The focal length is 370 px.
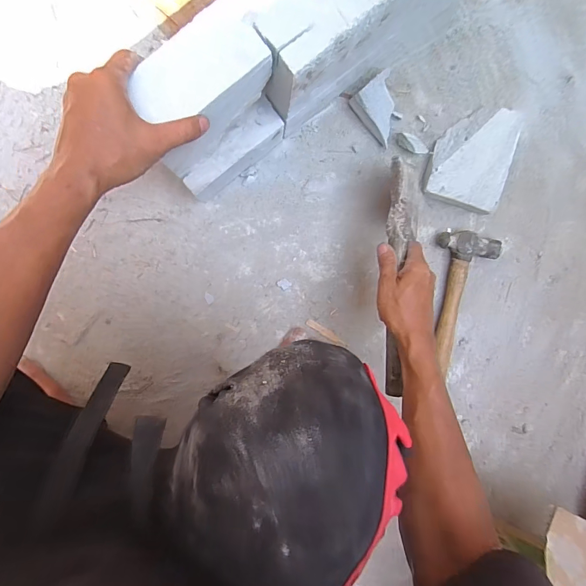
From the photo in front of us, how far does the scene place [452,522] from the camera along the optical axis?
1.174 ft

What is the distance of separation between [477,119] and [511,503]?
2.114ft

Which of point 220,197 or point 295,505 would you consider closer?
point 295,505

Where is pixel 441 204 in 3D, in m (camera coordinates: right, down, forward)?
(0.240, -0.144, 0.601)

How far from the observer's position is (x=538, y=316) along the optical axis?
2.065 feet

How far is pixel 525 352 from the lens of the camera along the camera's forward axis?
634 millimetres

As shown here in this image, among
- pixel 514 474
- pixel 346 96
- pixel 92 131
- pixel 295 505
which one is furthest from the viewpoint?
pixel 514 474

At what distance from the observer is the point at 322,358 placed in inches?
8.75

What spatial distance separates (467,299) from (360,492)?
1.669ft

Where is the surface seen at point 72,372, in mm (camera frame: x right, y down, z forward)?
(-338, 121, 570)

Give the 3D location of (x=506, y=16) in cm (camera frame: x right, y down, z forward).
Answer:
(32.9, -42.6, 57.3)

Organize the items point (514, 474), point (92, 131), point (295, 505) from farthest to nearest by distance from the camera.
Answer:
1. point (514, 474)
2. point (92, 131)
3. point (295, 505)

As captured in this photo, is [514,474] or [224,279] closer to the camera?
[224,279]

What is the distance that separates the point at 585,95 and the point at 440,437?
23.54 inches

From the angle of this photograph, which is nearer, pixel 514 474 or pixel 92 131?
pixel 92 131

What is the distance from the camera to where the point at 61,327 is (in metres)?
0.541

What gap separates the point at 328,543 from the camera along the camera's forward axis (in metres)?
0.179

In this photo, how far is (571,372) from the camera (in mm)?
645

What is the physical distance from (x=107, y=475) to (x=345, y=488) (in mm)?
285

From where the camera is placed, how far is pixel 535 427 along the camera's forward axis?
643 millimetres

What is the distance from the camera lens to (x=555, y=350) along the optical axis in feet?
2.090

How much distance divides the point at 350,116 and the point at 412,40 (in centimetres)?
14.7

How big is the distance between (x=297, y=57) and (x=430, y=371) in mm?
363
